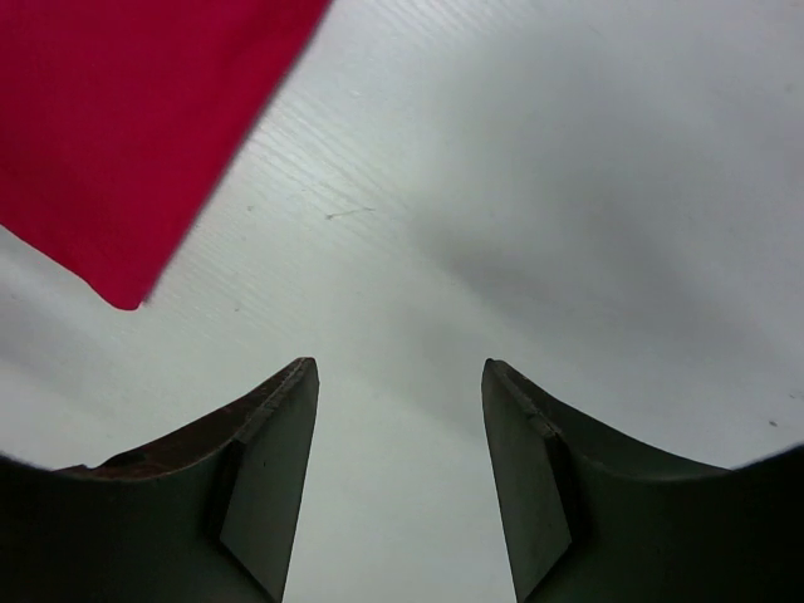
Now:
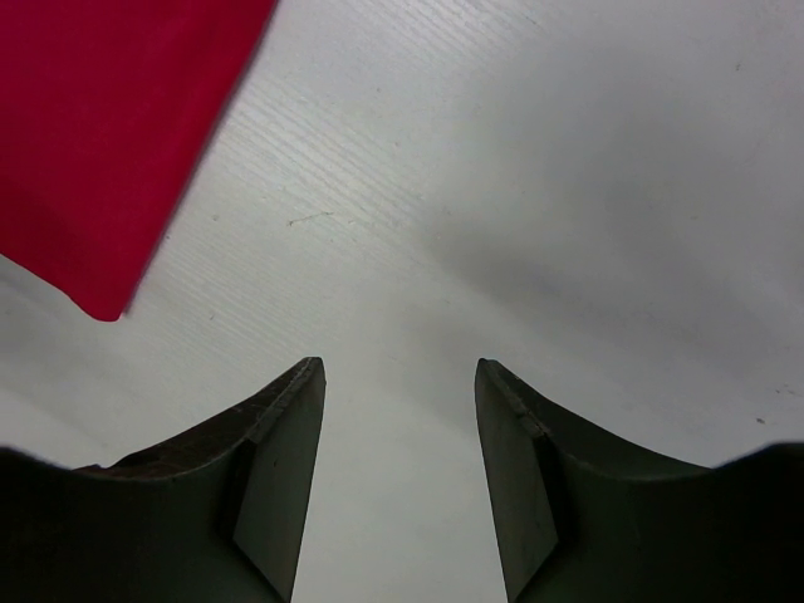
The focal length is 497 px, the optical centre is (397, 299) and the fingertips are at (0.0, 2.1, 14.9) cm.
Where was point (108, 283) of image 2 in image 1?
[130, 273]
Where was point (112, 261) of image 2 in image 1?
[136, 249]
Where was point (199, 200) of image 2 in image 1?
[235, 190]
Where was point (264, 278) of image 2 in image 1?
[296, 271]
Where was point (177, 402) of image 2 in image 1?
[193, 393]
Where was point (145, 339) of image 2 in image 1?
[164, 329]
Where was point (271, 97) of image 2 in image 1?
[321, 89]
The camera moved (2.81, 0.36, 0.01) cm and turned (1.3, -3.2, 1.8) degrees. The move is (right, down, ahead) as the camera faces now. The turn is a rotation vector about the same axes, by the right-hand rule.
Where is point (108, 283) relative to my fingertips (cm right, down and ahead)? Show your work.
Match in image 1: (130, 273)
Lens distortion: small
With the camera's turn undone = (130, 273) rotated by (-1.3, 3.2, -1.8) degrees = (164, 293)
Parallax in x = 164 - 108 = 56 px
Pixels from centre = 164 - 397 = -233 px
Depth = (focal length × move right - pixels from centre × move ahead) / parallax = (497 × 2.81 - (-233) × 0.01) / 56 = (1396.57 - (-2.33)) / 56 = 1398.9 / 56 = 25.0 cm
Right of the camera ≈ -14.7 cm
Down from the camera ≈ -0.8 cm
From the fingertips = (right, down, depth) - fingertips = (-14.7, -0.8, 25.0) - (0.0, 2.1, 14.9) = (-14.7, -2.9, 10.1) cm
Is that point where the fingertips would close? no
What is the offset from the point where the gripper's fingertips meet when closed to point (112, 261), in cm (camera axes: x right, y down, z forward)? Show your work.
Match in image 1: (136, 249)
Lens distortion: small
With the camera's turn undone = (136, 249) rotated by (-1.3, 3.2, -1.8) degrees = (170, 269)
Parallax in x = 170 - 112 = 58 px
Pixels from centre = 170 - 397 = -227 px
Depth = (focal length × move right - pixels from centre × move ahead) / parallax = (497 × 2.81 - (-227) × 0.01) / 58 = (1396.57 - (-2.27)) / 58 = 1398.84 / 58 = 24.1 cm
Right of the camera ≈ -14.0 cm
Down from the camera ≈ -1.8 cm
From the fingertips = (right, down, depth) - fingertips = (-14.0, -1.8, 24.1) - (0.0, 2.1, 14.9) = (-14.0, -3.9, 9.2) cm
Is that point where the fingertips would close? no
